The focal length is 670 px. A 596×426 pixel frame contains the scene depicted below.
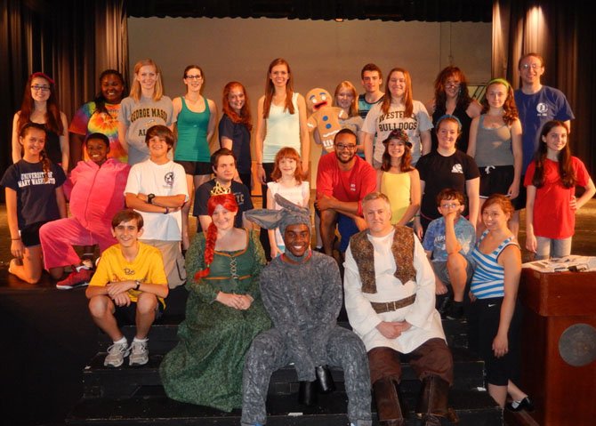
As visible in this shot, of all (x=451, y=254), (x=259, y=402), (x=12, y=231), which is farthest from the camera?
(x=12, y=231)

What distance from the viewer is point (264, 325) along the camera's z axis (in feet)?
11.9

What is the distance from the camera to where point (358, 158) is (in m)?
4.56

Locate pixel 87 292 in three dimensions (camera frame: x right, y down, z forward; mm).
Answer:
(-1174, 442, 3721)

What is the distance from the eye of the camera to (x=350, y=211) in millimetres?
4469

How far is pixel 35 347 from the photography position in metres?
4.55

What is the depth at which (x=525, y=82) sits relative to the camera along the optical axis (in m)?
4.96

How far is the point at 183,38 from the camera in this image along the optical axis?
11023 millimetres

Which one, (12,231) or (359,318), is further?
(12,231)

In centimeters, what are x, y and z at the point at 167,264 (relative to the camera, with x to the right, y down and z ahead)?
(-83, 33, 425)

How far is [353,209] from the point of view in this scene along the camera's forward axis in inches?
175

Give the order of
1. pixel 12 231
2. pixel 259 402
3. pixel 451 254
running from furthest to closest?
pixel 12 231 > pixel 451 254 > pixel 259 402

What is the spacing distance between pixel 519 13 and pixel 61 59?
6879 millimetres

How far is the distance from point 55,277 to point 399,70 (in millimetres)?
2864

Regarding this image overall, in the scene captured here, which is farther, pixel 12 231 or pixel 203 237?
pixel 12 231

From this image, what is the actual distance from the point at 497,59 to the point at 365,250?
7323 mm

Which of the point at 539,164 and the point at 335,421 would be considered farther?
the point at 539,164

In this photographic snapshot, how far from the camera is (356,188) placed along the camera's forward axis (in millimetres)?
4520

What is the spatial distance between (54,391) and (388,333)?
2.45m

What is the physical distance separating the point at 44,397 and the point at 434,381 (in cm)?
274

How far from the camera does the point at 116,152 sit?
502 cm

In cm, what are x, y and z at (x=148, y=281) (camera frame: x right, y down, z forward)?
(-85, 39, 377)

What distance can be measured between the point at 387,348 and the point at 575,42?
7.96 meters
